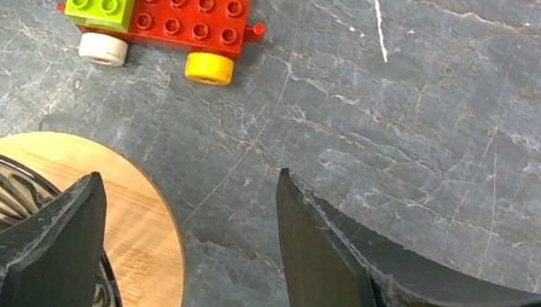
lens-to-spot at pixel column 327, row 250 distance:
9.7 centimetres
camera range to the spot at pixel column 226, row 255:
30.8 centimetres
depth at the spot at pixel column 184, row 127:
31.0 centimetres
